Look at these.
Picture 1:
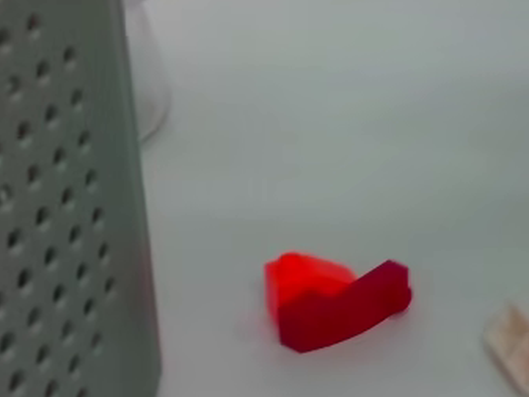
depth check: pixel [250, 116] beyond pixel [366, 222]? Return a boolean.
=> True
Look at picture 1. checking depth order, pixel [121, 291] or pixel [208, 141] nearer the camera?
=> Pixel [121, 291]
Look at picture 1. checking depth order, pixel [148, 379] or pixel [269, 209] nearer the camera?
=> Pixel [148, 379]
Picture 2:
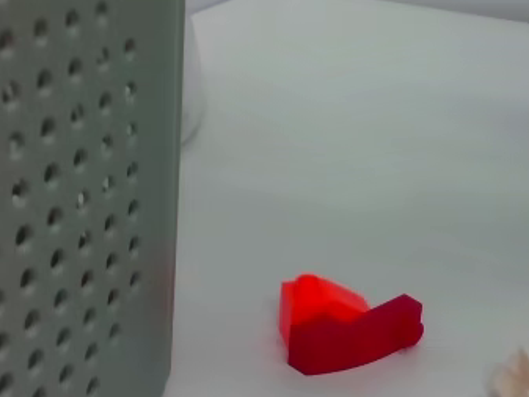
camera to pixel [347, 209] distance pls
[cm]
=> 43.3 centimeters
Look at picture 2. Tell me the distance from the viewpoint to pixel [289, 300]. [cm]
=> 32.5 centimeters
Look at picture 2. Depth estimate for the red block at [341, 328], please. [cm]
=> 31.5 centimeters
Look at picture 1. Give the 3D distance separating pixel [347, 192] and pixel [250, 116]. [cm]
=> 10.5 centimeters
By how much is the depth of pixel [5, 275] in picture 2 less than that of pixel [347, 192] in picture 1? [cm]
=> 21.7 centimeters
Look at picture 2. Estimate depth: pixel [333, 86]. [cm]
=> 59.2 centimeters
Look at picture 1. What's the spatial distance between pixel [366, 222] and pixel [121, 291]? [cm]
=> 16.1 centimeters
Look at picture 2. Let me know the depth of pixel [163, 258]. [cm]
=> 26.1 centimeters
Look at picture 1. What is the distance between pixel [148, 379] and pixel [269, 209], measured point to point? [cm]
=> 14.5 centimeters
